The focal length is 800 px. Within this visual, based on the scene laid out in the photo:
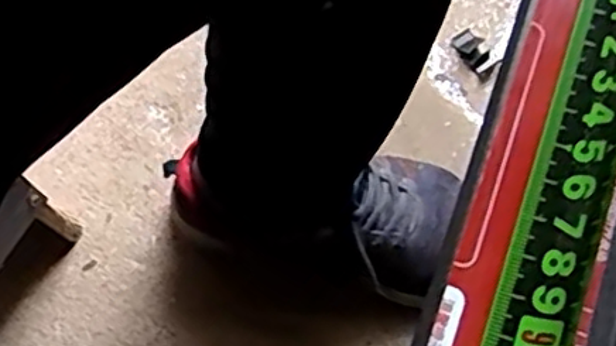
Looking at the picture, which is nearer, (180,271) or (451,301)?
(451,301)

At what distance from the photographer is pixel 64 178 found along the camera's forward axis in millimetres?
718

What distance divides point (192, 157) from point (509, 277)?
439mm

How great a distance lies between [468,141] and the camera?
2.271ft

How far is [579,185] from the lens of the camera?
18.8cm

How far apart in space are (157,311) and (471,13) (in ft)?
1.288

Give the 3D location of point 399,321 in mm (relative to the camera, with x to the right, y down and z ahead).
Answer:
(73, 119, 635)

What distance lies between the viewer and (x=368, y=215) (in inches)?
22.98

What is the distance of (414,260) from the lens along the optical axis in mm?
598

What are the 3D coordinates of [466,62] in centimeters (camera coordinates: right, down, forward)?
(14.5, -10.0, 72.2)

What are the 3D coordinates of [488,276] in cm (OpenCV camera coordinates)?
(4.2, 2.4, 18.5)

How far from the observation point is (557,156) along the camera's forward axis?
19.3cm

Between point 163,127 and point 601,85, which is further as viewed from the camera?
point 163,127

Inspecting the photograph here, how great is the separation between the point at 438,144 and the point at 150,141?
10.13 inches

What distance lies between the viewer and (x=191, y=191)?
596mm

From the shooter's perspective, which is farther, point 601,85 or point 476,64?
point 476,64

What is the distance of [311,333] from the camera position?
642 millimetres

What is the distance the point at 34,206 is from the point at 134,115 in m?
0.149

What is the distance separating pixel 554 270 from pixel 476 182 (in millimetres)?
28

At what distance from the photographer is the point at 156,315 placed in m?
0.664
